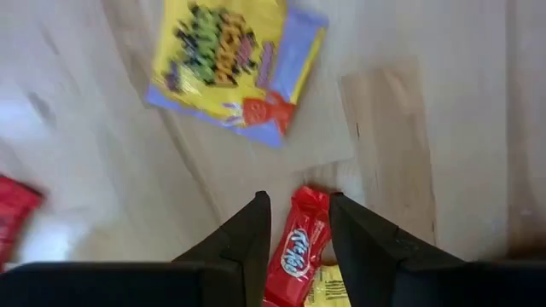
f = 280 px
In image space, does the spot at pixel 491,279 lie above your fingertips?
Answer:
No.
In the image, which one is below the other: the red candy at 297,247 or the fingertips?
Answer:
The red candy at 297,247 appears below the fingertips in the image.
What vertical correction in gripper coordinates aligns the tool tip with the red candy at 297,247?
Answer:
The TCP, moving up or down in the gripper's frame to center on the red candy at 297,247, needs to go 6.4 cm down.
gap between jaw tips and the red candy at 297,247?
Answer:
The separation between the fingertips and the red candy at 297,247 measures 8.5 cm.
